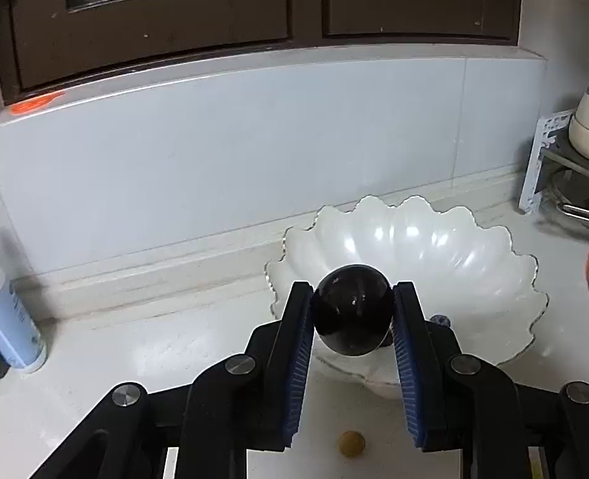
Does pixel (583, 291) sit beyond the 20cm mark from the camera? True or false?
true

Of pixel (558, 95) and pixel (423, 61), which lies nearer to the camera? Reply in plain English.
Pixel (423, 61).

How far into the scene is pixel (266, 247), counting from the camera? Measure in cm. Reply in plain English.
About 46.5cm.

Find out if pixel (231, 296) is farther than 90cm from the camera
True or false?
false

